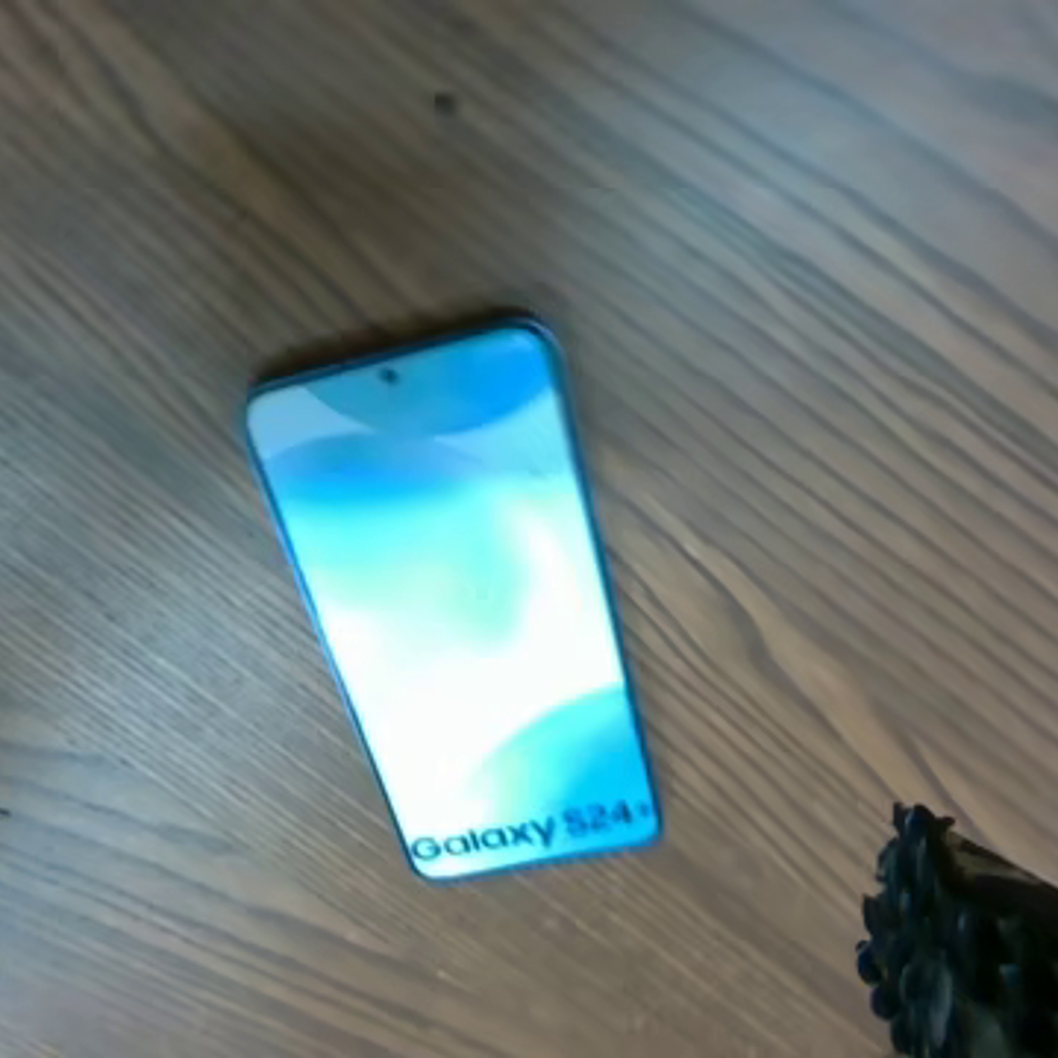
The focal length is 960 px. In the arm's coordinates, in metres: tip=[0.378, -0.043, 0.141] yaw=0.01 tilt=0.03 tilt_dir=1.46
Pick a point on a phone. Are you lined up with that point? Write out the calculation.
Phone: at (412, 439)
Going straight down, the gripper lands at: (432, 431)
Error right in the picture ≈ -0.004 m
Error up in the picture ≈ -0.003 m
Picture right, in the arm's axes = (cos(yaw), sin(yaw)) = (cos(0.01), sin(0.01)) = (1.000, 0.010)
Picture up, in the arm's axes = (-sin(yaw), cos(yaw)) = (-0.010, 1.000)
Move = error right · picture right + error up · picture up = -0.004 · (1.000, 0.010) + (-0.003) · (-0.010, 1.000) = (-0.004, -0.003) m
Goal = tip + move = (0.378, -0.043) + (-0.004, -0.003) = (0.374, -0.046) m
Distance to move = √((-0.004)² + (-0.003)²) = 0.005 m
Lined up (within 0.02 m)? 0.005 < 0.02, so yes
